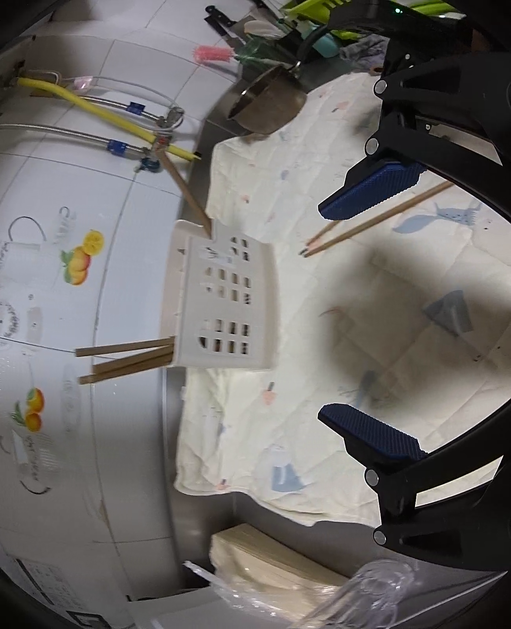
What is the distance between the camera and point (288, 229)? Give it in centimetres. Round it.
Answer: 34 cm.
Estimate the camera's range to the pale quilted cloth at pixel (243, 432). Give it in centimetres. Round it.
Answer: 32 cm.
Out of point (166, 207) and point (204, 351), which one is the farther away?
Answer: Point (166, 207).
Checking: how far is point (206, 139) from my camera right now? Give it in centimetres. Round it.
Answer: 49 cm.
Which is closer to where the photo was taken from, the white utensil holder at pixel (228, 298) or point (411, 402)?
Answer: Point (411, 402).
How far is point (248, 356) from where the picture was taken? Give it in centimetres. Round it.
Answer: 29 cm.
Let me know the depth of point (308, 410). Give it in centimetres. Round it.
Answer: 26 cm.
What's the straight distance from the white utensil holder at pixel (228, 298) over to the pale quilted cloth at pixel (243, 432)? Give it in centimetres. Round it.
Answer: 20 cm.
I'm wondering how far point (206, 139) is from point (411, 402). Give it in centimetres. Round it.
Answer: 66 cm.
